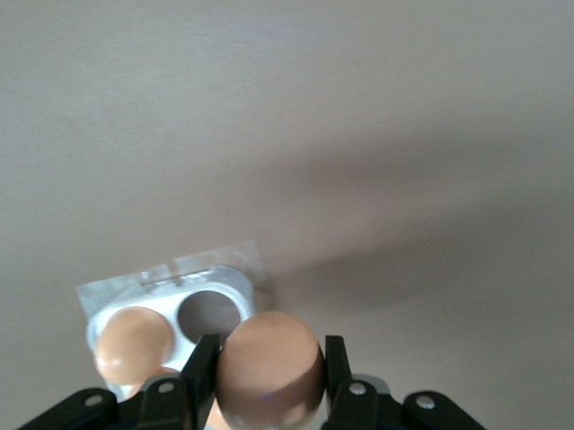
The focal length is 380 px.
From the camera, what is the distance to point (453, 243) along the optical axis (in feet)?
0.828

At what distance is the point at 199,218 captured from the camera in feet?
0.833

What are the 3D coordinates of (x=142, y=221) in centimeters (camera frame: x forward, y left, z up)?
(25.5, 9.6, -0.5)

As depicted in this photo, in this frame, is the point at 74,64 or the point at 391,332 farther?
the point at 391,332

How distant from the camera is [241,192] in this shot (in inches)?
9.79

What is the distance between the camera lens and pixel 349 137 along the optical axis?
9.38 inches

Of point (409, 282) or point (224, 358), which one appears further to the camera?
point (409, 282)

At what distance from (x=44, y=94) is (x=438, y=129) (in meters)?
0.245

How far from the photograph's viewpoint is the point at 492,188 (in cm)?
24.3

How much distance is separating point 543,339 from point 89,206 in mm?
331

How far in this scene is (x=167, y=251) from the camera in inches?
10.23

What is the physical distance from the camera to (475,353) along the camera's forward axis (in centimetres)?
27.0

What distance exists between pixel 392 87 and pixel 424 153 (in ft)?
0.151

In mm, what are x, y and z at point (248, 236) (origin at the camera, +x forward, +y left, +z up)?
(256, 25, -14)

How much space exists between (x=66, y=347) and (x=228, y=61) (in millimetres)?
232

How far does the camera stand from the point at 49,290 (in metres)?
0.269

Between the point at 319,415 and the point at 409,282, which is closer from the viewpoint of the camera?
the point at 409,282

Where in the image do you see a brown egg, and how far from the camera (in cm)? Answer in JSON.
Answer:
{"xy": [270, 376], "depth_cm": 12.9}
